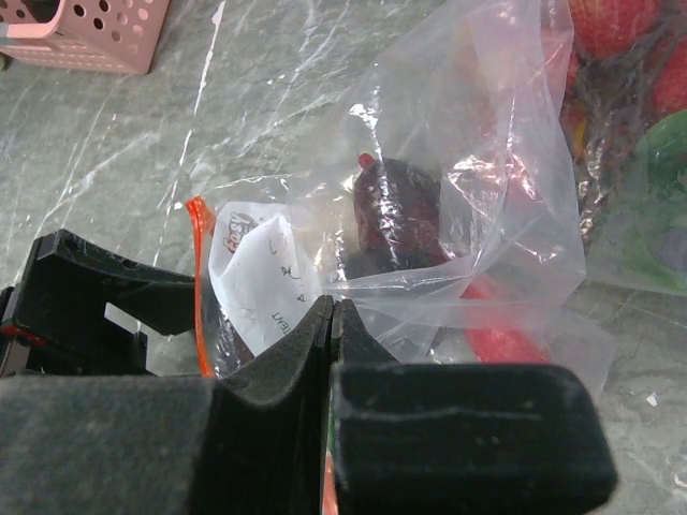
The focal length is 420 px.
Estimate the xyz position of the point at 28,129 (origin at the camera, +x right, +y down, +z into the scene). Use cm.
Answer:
(-34.2, -13.2, 44.1)

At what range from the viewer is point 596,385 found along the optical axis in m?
0.207

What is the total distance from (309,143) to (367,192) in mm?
84

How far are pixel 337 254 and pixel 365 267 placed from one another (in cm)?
1.7

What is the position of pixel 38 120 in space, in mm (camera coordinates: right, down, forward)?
(-328, -140, 436)

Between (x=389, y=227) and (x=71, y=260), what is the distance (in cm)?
17.2

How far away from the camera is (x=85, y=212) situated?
1.261 ft

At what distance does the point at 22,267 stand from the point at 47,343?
0.928 ft

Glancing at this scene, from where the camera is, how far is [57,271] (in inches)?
8.80

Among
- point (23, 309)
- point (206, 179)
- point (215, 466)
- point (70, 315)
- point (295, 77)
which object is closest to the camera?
point (215, 466)

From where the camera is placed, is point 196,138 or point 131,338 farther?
point 196,138

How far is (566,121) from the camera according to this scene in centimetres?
16.4

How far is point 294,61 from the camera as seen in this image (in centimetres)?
30.9

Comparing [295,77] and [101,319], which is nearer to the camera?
[101,319]

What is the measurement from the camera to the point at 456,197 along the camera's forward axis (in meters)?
0.202

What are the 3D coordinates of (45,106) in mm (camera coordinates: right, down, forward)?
(-318, -154, 434)

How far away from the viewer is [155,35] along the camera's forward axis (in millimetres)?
366

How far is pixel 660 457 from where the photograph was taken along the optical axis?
0.193 metres

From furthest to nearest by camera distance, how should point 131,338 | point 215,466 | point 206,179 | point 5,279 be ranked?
point 5,279 > point 206,179 > point 131,338 > point 215,466

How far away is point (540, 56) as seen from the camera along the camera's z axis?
0.546ft

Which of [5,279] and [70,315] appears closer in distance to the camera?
[70,315]

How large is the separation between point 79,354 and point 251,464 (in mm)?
211

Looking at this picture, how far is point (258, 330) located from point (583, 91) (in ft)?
0.594
